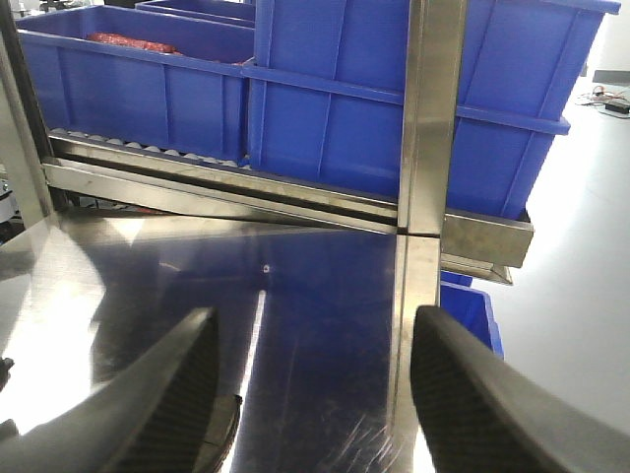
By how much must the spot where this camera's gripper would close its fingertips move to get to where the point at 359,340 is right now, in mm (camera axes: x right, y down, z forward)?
(46, 94, 388)

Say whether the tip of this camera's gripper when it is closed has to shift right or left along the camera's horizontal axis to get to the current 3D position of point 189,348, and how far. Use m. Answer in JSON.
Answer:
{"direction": "left", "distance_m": 0.024}

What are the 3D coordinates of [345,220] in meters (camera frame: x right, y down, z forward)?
(0.044, -0.001, 0.740)

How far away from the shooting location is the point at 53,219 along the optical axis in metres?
0.771

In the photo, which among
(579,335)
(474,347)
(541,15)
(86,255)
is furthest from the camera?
(579,335)

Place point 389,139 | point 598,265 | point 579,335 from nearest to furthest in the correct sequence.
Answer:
point 389,139 < point 579,335 < point 598,265

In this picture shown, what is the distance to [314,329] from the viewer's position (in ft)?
1.723

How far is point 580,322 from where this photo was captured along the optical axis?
1693 mm

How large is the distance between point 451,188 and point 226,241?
353 millimetres

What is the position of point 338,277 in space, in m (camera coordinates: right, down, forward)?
(0.028, 0.071, 0.613)

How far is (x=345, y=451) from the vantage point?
0.394m

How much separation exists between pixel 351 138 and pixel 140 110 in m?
0.381

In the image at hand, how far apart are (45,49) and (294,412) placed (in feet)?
2.462

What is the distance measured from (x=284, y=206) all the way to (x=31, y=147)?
41.1cm

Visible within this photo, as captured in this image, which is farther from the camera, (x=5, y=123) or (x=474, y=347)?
(x=5, y=123)

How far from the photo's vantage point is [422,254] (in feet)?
2.134

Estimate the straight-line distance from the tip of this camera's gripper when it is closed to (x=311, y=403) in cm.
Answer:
34.4

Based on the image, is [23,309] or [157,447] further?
[23,309]

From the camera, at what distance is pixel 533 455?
0.063m

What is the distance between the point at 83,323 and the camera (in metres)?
0.542

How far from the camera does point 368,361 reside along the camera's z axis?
0.481 metres

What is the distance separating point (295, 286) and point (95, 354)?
0.750 feet

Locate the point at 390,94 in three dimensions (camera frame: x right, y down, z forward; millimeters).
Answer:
(106, -181, 695)

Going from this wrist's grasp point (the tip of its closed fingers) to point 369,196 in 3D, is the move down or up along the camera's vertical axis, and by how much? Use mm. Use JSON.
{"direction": "up", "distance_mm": 68}

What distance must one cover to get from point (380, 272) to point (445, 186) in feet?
0.492

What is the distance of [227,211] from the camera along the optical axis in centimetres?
75.9

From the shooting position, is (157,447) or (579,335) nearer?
(157,447)
